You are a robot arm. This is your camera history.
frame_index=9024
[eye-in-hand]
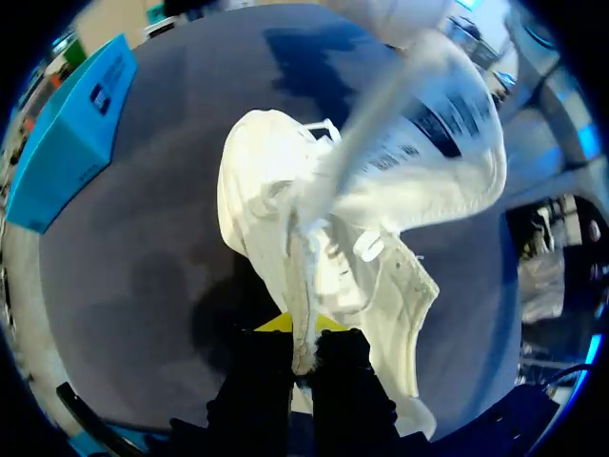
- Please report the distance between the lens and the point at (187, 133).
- Roughly 8.2 inches
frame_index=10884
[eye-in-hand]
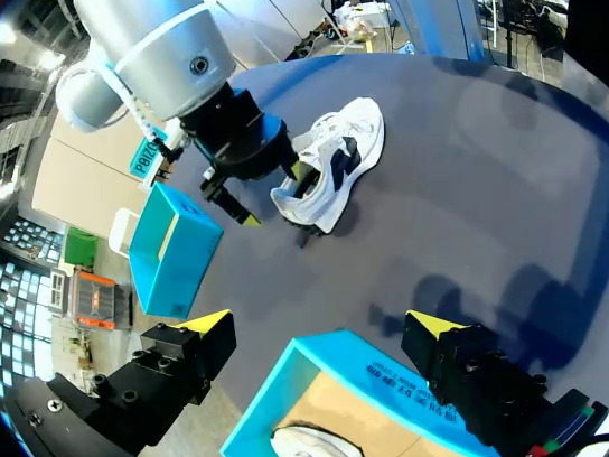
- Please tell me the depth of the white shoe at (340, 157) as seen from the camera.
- Roughly 14.8 inches
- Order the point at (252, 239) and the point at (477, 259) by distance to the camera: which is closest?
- The point at (477, 259)
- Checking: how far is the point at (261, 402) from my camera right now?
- Roughly 9.9 inches
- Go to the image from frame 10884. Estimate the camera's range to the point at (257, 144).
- Roughly 7.7 inches
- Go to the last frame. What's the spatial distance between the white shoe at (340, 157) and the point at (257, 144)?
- Roughly 8.3 inches
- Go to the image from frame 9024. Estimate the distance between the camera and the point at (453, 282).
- Roughly 8.2 inches
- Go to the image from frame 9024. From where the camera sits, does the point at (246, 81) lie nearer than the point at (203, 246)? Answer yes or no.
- No
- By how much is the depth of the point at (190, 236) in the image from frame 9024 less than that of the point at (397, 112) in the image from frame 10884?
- 9.2 inches
